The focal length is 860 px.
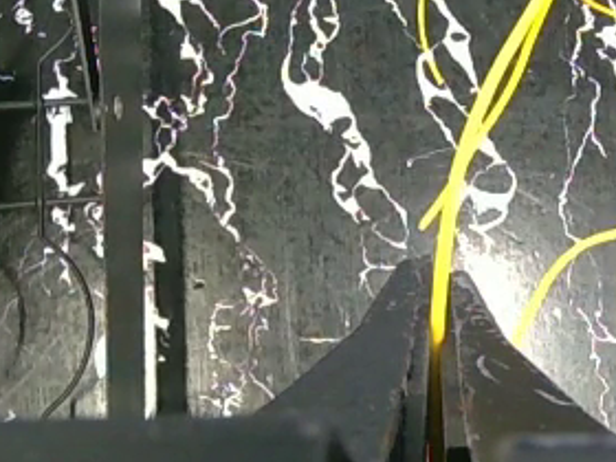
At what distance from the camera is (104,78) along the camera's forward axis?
0.336 m

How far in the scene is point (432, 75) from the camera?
349 mm

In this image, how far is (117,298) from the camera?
0.333 metres

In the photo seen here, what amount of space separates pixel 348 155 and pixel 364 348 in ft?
0.817

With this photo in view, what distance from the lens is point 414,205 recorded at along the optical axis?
34.6cm

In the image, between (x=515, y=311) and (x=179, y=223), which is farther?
(x=179, y=223)

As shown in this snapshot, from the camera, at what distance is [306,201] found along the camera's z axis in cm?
34.6

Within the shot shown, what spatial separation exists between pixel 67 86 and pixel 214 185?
0.223ft

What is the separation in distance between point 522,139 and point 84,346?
0.621 feet

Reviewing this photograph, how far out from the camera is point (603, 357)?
341 mm

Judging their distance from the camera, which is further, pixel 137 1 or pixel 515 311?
pixel 137 1

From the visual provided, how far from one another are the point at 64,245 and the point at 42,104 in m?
0.055

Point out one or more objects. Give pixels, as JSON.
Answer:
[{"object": "yellow cable", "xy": [507, 58]}]

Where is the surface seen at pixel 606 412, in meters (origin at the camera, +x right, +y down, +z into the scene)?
(0.029, 0.018, 0.080)

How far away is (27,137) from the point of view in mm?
348

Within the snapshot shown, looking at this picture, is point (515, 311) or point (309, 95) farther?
point (309, 95)

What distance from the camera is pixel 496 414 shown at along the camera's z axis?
8.1 centimetres

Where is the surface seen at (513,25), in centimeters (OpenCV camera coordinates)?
(8.6, -8.7, 35.0)
